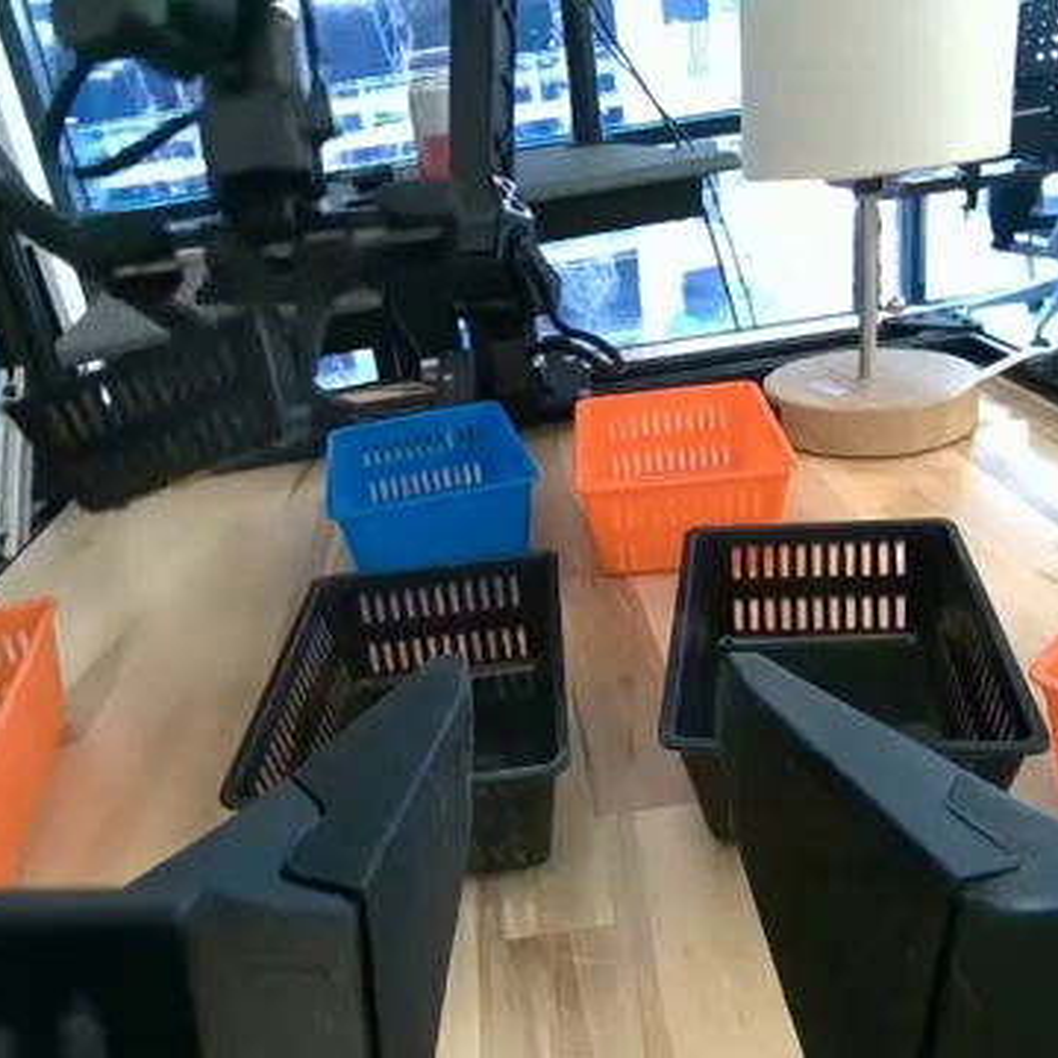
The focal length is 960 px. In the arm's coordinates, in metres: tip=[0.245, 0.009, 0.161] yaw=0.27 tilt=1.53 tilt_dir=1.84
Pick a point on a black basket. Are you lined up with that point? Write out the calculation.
Black basket: pixel (847, 598)
Where the gripper would land, going straight down: below the image
Gap right in the image ≈ 0.117 m
Gap up in the image ≈ 0.285 m
Image right, in the arm's axes = (cos(yaw), sin(yaw)) = (cos(0.27), sin(0.27)) = (0.964, 0.267)
Image up, in the arm's axes = (-sin(yaw), cos(yaw)) = (-0.267, 0.964)
Move = gap right * image right + gap up * image up = 0.117 * (0.964, 0.267) + 0.285 * (-0.267, 0.964) = (0.037, 0.306) m
New position = tip + move = (0.245, 0.009) + (0.037, 0.306) = (0.282, 0.315) m
Distance to move = sqrt(0.037^2 + 0.306^2) = 0.308 m
Lined up (within 0.02 m)? 0.308 >= 0.02, so no
